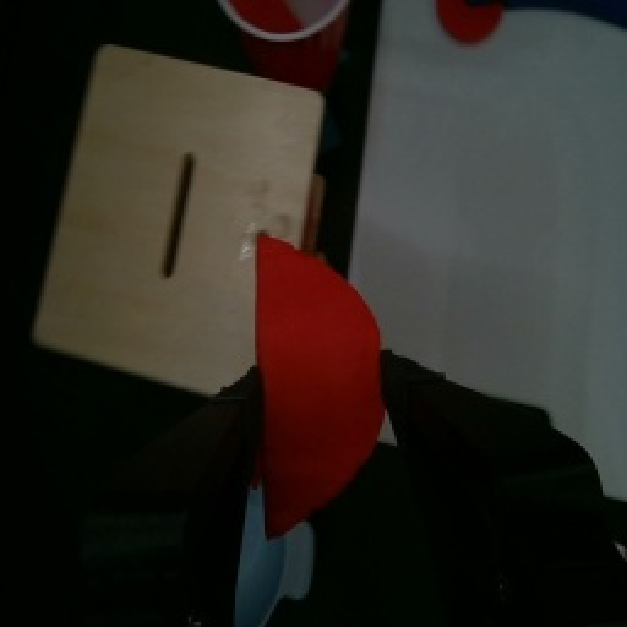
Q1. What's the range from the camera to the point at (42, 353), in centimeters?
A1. 34.0 cm

